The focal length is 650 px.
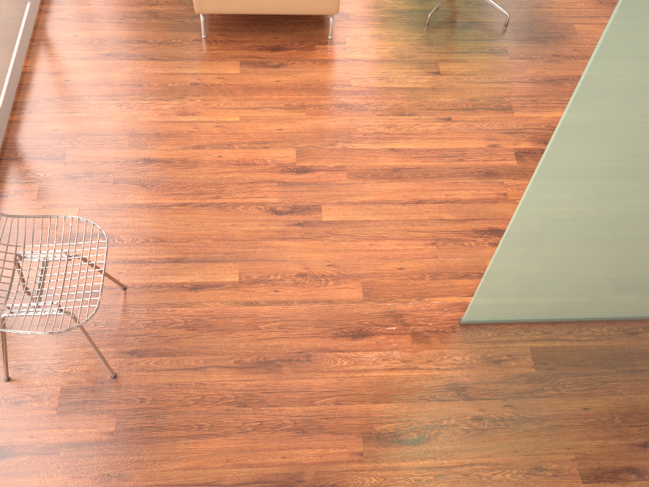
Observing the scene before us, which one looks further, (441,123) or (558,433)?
(441,123)

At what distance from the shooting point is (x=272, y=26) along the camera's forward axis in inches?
165

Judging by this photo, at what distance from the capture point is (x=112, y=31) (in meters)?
4.07

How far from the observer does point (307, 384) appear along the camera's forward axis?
2739 mm

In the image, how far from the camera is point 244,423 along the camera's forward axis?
2616 millimetres

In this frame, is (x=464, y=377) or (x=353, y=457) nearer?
(x=353, y=457)

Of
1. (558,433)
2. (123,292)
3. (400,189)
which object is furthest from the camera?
(400,189)

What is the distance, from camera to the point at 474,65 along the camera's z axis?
13.4ft

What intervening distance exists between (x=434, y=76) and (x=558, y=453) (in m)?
2.34

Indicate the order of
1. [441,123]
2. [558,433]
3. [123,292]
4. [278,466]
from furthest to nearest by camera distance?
[441,123] > [123,292] > [558,433] > [278,466]

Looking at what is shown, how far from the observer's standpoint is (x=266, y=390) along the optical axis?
271 cm

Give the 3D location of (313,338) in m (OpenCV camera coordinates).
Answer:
(-0.05, 0.43, 2.88)

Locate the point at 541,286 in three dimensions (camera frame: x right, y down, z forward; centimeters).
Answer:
(92, 18, 275)

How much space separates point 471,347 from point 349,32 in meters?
2.27

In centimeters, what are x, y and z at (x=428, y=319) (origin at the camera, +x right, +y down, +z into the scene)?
(48, 35, 298)

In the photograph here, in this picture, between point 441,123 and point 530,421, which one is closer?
point 530,421

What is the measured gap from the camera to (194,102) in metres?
3.74

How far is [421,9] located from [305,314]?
246 cm

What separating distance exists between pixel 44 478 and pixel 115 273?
0.98 metres

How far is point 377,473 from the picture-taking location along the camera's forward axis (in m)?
2.53

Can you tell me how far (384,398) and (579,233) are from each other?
1028 millimetres

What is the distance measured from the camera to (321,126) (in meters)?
3.69

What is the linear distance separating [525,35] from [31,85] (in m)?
3.04
